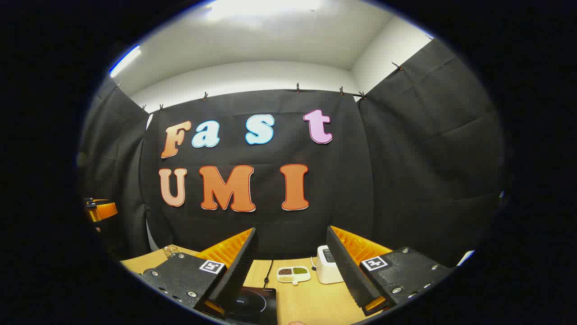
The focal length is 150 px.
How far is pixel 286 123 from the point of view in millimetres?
909

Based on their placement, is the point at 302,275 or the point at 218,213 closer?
the point at 302,275

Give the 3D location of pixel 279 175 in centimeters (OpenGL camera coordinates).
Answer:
(-5.7, -6.2, -82.0)

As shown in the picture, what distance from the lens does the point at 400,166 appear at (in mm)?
706

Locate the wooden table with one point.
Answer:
[311, 302]

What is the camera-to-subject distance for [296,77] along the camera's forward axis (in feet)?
5.47

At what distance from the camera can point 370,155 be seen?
37.22 inches

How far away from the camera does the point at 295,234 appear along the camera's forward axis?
75.1cm

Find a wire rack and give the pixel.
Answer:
(170, 250)

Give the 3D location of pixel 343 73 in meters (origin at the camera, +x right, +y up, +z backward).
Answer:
(0.922, 1.780, -1.819)

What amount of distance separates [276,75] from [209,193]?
1872 mm

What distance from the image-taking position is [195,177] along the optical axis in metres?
0.75

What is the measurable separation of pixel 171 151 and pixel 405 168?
1555 millimetres

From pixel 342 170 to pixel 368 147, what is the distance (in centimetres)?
31.3

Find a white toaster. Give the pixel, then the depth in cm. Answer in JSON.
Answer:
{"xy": [327, 266], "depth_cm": 38.9}

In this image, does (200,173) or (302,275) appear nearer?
(302,275)

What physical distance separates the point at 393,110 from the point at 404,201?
0.69 meters

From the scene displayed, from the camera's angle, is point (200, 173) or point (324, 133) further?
point (324, 133)

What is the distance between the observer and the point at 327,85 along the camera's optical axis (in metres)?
1.70

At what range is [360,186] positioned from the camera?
0.85 m
